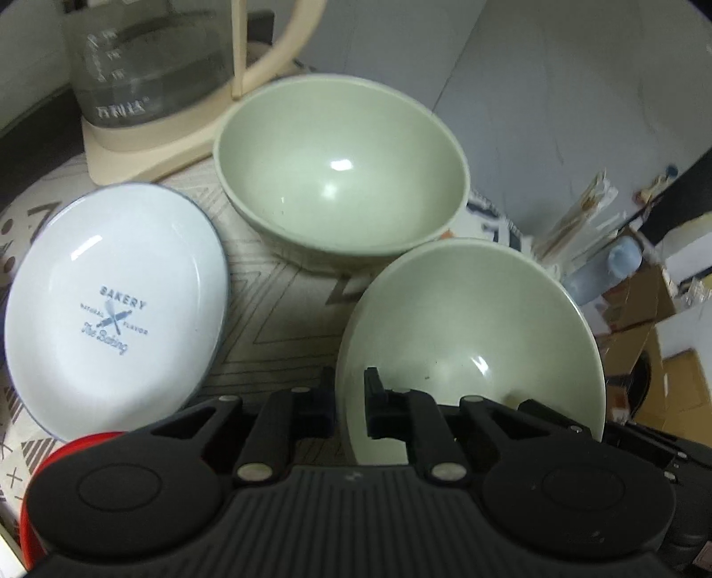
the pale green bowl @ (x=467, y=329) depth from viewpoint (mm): 196
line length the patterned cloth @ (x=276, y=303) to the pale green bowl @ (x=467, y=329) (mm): 121
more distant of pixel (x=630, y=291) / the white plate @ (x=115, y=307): pixel (x=630, y=291)
